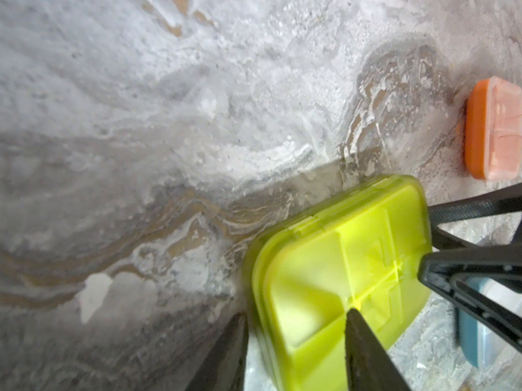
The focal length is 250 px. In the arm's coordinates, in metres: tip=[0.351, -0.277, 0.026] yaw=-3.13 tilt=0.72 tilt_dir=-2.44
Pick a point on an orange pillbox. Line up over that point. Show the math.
Orange pillbox: pixel (495, 104)
Spot straight below the gripper: (295, 321)
Gap right in the image ≈ 0.163 m
Gap up in the image ≈ 0.095 m
Image right, in the arm's axes = (cos(yaw), sin(yaw)) = (cos(-3.13), sin(-3.13)) = (-1.000, -0.012)
Image up, in the arm's axes = (-sin(yaw), cos(yaw)) = (0.012, -1.000)
Move = gap right × image right + gap up × image up = 0.163 × (-1.000, -0.012) + 0.095 × (0.012, -1.000) = (-0.162, -0.097) m
Target = tip + move = (0.351, -0.277) + (-0.162, -0.097) = (0.189, -0.374) m
Length of the move = √((-0.162)² + (-0.097)²) = 0.189 m
Lined up to begin with (within 0.02 m)? 0.189 ≥ 0.02, so no
